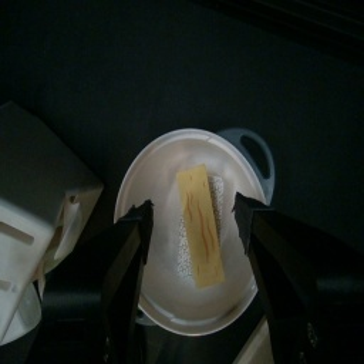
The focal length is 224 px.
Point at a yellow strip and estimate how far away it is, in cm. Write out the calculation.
Pixel: (202, 225)
Endpoints: (184, 229), (216, 224)
Size in pixels = √((216 - 184)² + (229 - 224)²) = 32 px
Physical size ≈ 2.7 cm
Distance = focal length × physical size / size in pixels = 224 × 2.7 / 32 = 18.9 cm
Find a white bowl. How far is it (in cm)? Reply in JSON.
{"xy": [160, 171], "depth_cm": 20.8}
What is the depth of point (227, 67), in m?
0.216
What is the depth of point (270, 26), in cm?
20.8
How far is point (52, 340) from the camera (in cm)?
6.7
